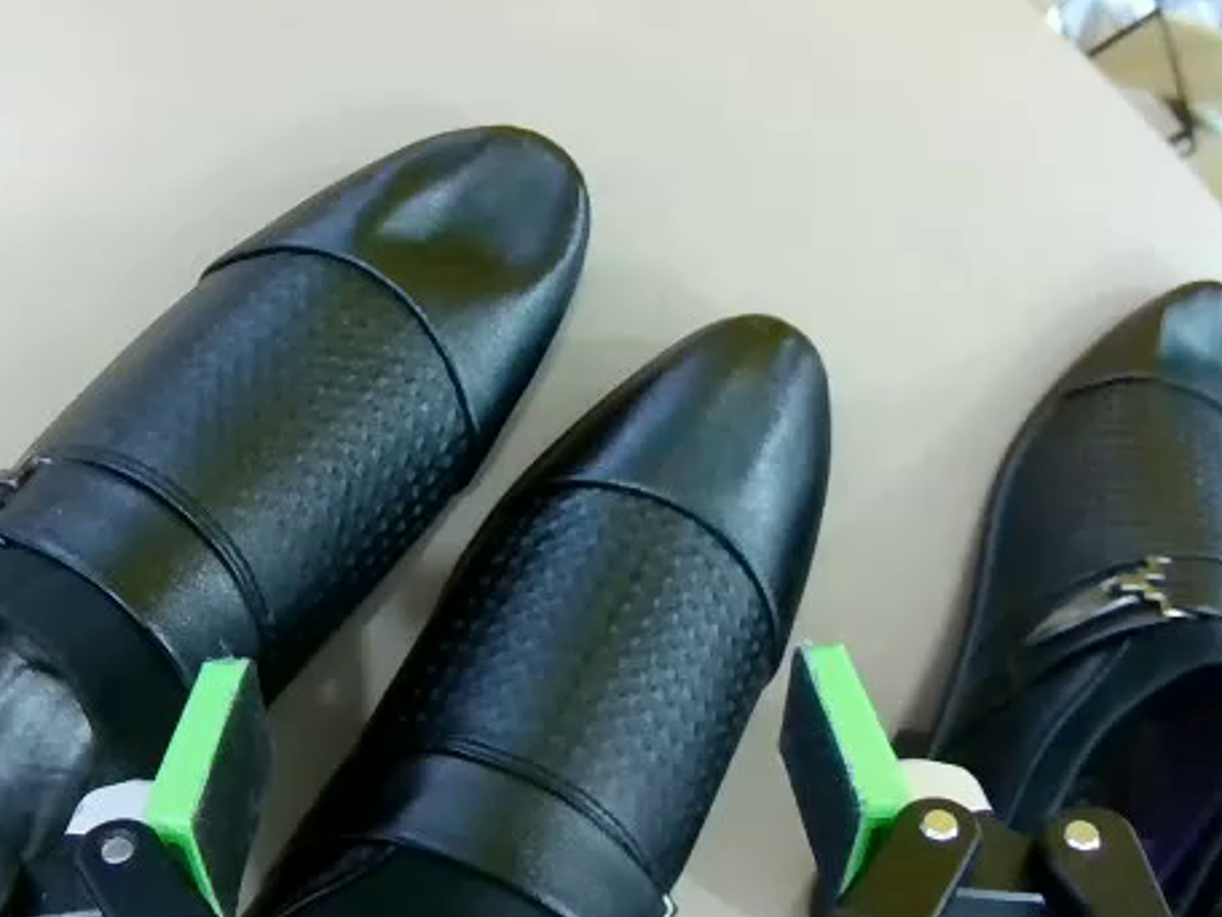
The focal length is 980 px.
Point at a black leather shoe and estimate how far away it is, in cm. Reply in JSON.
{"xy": [507, 821], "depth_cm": 16.8}
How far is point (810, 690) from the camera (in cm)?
12.1
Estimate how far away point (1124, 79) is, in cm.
117.9
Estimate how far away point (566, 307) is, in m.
0.257
